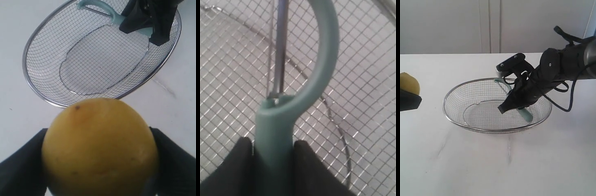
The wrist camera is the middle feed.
(1) how far is pixel x=273, y=115 from the peeler located at x=276, y=129 in real life
Use inches.
Solution: 0.2 inches
(2) Is the peeler located at x=276, y=129 nearer than 2 inches to the camera or not? True or false?
Solution: false
(3) Which is at a greater distance from the camera, pixel x=273, y=115 or pixel x=232, y=141?
Solution: pixel x=232, y=141
(4) I'd like the distance from the camera to pixel x=200, y=89. Use inches.
Solution: 7.1 inches
(5) Could you estimate how far pixel x=244, y=139 is from the camera? Use inches.
Solution: 4.4 inches
